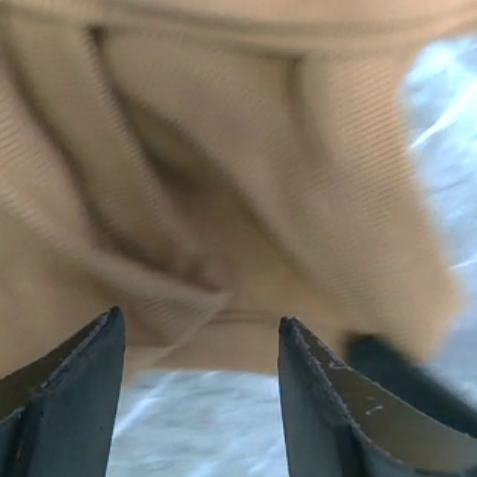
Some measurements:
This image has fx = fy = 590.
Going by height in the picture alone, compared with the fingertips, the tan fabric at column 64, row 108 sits higher.
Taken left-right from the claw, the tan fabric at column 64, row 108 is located 3.3 centimetres left.
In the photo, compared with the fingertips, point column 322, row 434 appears lower.
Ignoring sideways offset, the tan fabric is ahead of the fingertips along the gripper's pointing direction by 3.5 centimetres.
